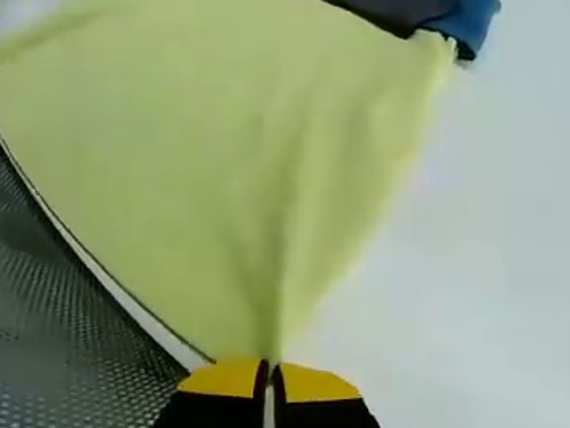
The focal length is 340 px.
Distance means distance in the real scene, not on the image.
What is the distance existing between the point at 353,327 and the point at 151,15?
0.257 m

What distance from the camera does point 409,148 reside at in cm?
16.6

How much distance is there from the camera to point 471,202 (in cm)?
15.6

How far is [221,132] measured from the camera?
17.0cm

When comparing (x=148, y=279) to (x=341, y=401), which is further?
(x=148, y=279)

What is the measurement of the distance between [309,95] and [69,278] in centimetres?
16.1

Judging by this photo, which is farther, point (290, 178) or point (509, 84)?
point (509, 84)

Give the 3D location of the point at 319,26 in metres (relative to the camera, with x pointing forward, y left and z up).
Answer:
(0.209, -0.026, 0.129)

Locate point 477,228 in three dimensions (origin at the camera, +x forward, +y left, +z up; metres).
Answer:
(0.150, -0.097, -0.007)

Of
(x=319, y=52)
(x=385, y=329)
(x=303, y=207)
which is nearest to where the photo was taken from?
(x=385, y=329)

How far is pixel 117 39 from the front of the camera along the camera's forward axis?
20.7 centimetres

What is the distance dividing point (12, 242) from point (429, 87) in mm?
262

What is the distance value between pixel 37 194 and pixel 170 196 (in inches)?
3.36

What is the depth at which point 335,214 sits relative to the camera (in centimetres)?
15.1

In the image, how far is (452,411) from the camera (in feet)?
0.380

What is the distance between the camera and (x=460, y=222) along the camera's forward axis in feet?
0.497

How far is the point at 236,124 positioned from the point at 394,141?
0.083 metres

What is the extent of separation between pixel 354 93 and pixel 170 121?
0.341ft

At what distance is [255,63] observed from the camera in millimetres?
192

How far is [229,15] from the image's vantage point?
8.44 inches

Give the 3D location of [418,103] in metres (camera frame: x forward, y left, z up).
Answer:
(0.176, -0.077, 0.063)

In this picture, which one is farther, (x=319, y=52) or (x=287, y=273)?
(x=319, y=52)

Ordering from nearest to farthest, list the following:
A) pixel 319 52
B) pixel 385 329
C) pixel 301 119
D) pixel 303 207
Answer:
1. pixel 385 329
2. pixel 303 207
3. pixel 301 119
4. pixel 319 52
